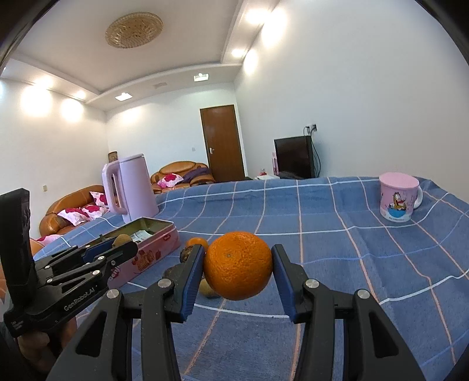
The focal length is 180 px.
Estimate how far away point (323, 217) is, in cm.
36.1
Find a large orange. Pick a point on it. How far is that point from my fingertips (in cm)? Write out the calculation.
Where the fingertips would meet: pixel (237, 251), depth ≈ 12.9 cm
Large orange: pixel (238, 258), depth ≈ 10.0 cm
Forward = object depth − fingertip depth = 10.0 − 12.9 = -2.9 cm
Right of the fingertips ≈ 0.0 cm
Down from the fingertips ≈ -0.4 cm
Distance = √(forward² + right² + down²) = √((-2.9)² + 0.0² + (-0.4)²) = 2.9 cm
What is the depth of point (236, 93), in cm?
397.8
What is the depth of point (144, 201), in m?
0.536
